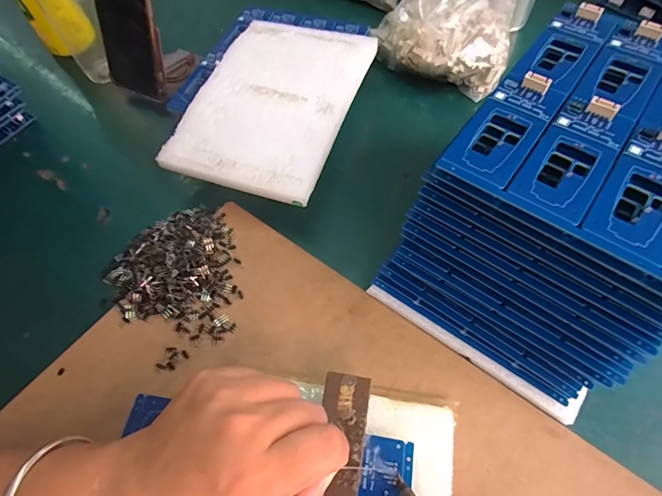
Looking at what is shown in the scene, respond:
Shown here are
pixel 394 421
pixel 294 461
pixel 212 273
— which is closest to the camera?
pixel 294 461

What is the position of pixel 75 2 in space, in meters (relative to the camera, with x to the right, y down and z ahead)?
(-0.323, -0.310, 0.487)

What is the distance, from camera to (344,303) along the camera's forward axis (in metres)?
0.321

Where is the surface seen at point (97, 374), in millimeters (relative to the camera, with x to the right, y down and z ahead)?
(-185, 100, 305)

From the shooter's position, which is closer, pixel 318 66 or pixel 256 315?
pixel 256 315

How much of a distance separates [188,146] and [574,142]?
30.9cm

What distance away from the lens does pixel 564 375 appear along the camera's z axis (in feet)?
0.870

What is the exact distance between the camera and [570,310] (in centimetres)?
23.9

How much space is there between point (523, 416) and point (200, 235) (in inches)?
11.76

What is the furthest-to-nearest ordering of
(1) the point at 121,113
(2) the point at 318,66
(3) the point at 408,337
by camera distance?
(1) the point at 121,113 → (2) the point at 318,66 → (3) the point at 408,337

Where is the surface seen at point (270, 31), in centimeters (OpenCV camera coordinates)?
(-6.7, -24.3, 43.2)

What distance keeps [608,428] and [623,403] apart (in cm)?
2.2

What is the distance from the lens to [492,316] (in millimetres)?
277

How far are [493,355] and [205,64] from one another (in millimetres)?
418

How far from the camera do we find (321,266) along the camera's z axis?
0.338m

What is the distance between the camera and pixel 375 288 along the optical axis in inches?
12.56

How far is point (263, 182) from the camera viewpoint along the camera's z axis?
338mm

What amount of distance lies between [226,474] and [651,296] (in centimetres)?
22.9

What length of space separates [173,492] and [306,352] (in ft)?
0.478

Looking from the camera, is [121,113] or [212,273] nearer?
[212,273]

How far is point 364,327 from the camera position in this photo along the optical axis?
312mm

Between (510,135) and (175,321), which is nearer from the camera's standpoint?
(510,135)

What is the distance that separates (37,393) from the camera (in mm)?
300
